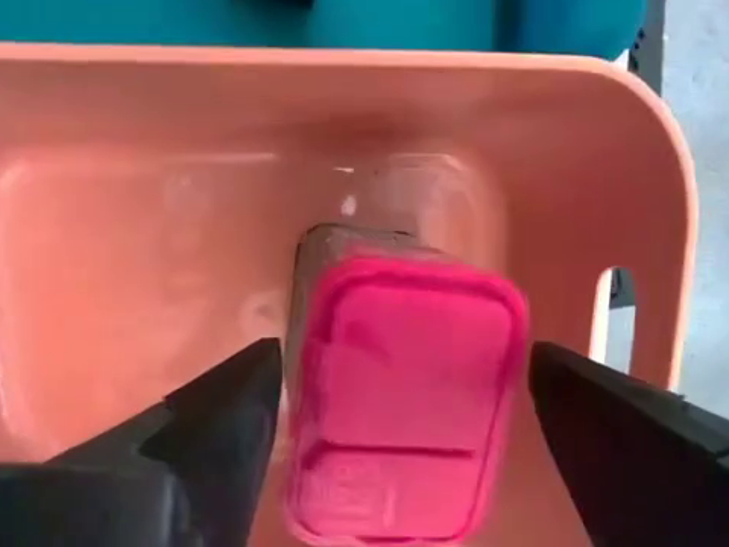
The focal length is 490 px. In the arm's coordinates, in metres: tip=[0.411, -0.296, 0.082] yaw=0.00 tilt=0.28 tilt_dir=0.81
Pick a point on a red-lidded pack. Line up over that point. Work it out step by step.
Red-lidded pack: pixel (400, 379)
Spot straight below the gripper: (407, 360)
Offset right in the image ≈ -0.004 m
Offset up in the image ≈ -0.001 m
Image right, in the arm's axes = (cos(yaw), sin(yaw)) = (cos(0.00), sin(0.00)) = (1.000, 0.000)
Image up, in the arm's axes = (-sin(yaw), cos(yaw)) = (0.000, 1.000)
Move = offset right × image right + offset up × image up = -0.004 × (1.000, 0.000) + (-0.001) × (0.000, 1.000) = (-0.004, -0.001) m
New position = tip + move = (0.411, -0.296) + (-0.004, -0.001) = (0.407, -0.297) m
Length of the move = √((-0.004)² + (-0.001)²) = 0.004 m
Lined up already (within 0.02 m)? 0.004 < 0.02, so yes
